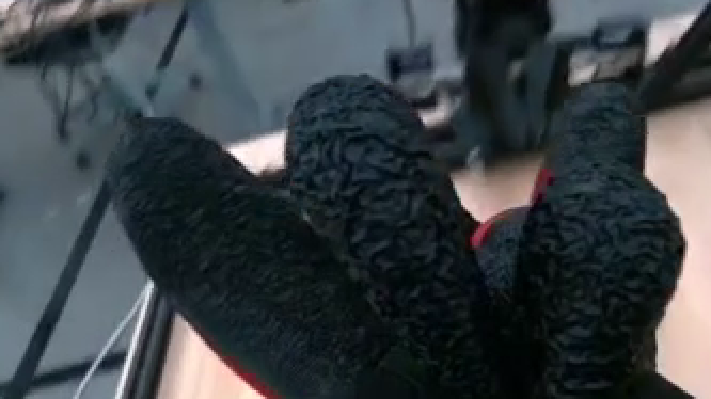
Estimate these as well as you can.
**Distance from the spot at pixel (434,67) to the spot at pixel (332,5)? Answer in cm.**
316.4 cm

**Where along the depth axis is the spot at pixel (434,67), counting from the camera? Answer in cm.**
49.1 cm

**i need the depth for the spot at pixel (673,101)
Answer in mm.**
662 mm

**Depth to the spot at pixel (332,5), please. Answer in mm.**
3523 mm

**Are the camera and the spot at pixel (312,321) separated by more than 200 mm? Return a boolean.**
false

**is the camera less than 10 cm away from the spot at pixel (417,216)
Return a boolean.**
true

